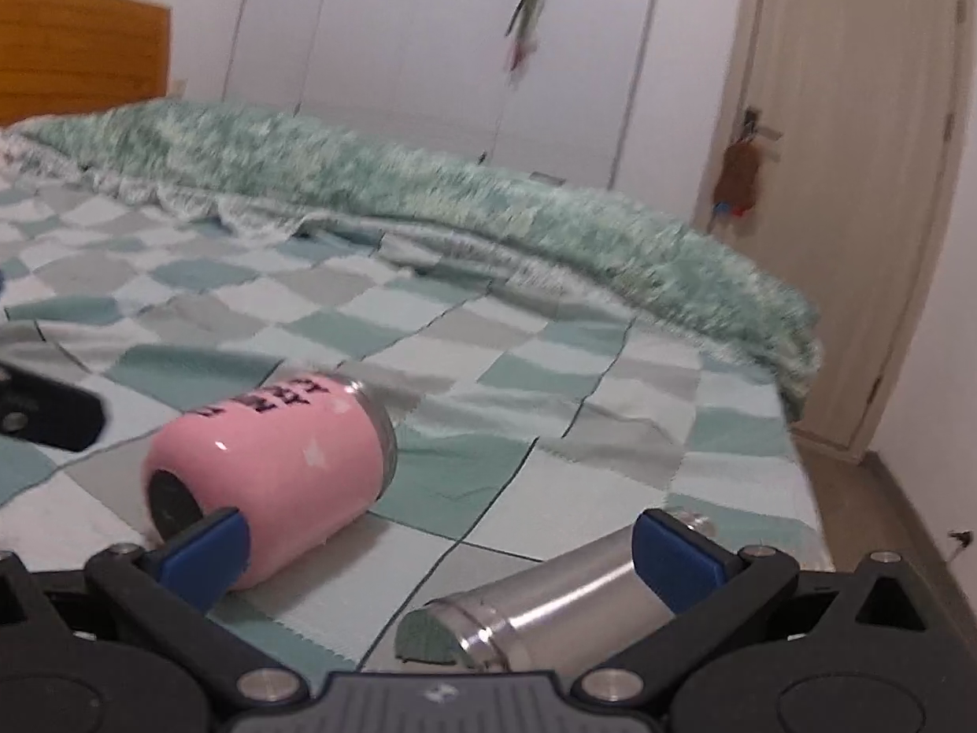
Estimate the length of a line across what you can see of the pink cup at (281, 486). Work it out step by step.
Physical span: about 7.6 cm
Endpoints: (227, 401), (319, 544)
Span in pixels = sqrt((319 - 227)^2 + (544 - 401)^2) = 170 px
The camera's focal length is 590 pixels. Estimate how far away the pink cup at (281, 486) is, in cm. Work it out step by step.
Distance = focal length * physical span / span in pixels = 590 * 7.6 / 170 = 26.4 cm
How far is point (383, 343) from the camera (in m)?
0.572
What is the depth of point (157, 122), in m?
1.154
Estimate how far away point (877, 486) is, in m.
1.632
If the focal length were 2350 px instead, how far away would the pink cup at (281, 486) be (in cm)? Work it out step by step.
Distance = focal length * physical span / span in pixels = 2350 * 7.6 / 170 = 105.1 cm
